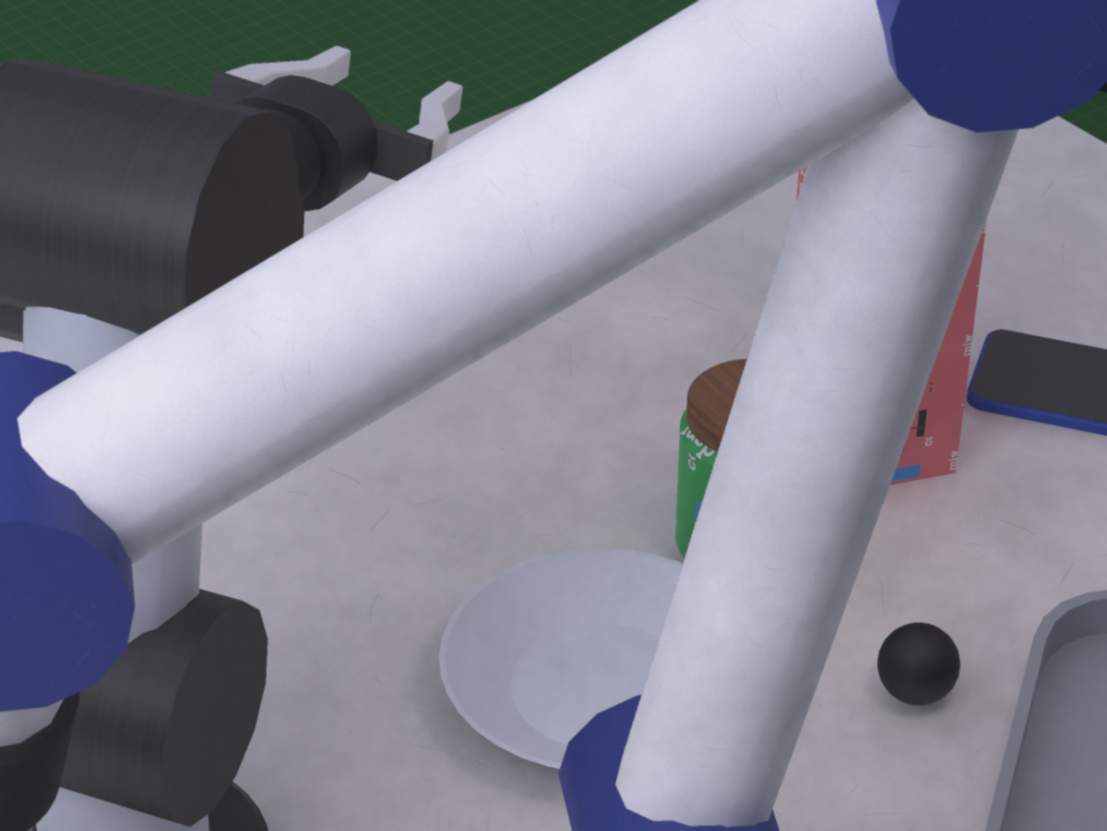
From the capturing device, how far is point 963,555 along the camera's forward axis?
4.687 feet

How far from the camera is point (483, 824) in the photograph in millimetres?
1279

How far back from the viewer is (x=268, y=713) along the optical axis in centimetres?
133.5

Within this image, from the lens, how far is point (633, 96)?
80.0cm

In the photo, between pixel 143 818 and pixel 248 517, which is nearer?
pixel 143 818

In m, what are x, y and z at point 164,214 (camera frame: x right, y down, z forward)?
(-0.142, -0.073, 1.011)

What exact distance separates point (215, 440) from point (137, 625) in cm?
31.0

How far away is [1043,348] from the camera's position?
155.4 cm

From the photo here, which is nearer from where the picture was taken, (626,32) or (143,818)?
(143,818)

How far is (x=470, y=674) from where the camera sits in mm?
1335

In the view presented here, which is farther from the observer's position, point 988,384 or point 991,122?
point 988,384

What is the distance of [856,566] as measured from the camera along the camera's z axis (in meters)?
0.94

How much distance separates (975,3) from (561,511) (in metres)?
0.70

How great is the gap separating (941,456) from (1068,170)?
318 millimetres

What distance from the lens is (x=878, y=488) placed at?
2.985 feet

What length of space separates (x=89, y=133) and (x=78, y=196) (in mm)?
25

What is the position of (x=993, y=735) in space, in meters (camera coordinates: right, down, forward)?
(0.210, 0.153, 1.326)
